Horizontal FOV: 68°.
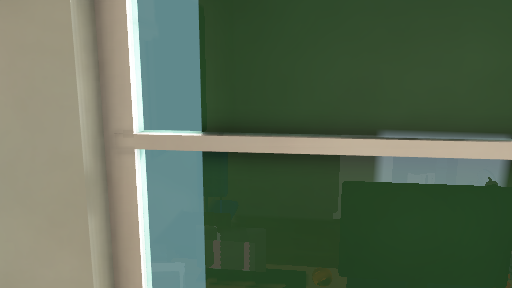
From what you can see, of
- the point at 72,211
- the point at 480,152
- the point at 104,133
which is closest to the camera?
the point at 480,152

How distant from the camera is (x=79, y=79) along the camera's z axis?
0.529 meters

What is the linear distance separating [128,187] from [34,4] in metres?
0.292

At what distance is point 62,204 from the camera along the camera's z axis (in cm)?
56.0

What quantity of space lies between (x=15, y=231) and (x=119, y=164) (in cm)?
18.4

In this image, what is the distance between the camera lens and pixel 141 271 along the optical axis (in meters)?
0.631

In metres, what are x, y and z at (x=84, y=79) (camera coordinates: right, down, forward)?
(-0.246, -0.092, 0.541)

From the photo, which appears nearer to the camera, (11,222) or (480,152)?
(480,152)

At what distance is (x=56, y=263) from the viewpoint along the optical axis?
580 mm

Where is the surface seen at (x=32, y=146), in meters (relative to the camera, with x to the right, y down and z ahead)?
(-0.325, 0.004, 0.550)

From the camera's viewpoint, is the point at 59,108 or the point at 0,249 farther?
the point at 0,249

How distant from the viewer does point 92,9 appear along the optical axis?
0.557 m

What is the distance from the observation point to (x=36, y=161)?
1.816 feet

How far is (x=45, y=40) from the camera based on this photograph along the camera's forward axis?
519 mm

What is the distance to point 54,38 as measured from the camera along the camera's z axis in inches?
20.32

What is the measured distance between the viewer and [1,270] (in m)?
0.596

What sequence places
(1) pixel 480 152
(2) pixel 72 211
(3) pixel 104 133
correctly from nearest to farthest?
(1) pixel 480 152 < (2) pixel 72 211 < (3) pixel 104 133

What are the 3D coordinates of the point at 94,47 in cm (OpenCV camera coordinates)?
(-24.1, -14.4, 56.4)

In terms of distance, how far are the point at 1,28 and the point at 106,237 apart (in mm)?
342

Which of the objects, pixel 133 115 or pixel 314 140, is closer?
pixel 314 140

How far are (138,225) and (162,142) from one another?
0.147 metres

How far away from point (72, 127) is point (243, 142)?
0.802 ft

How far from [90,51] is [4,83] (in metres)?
0.127
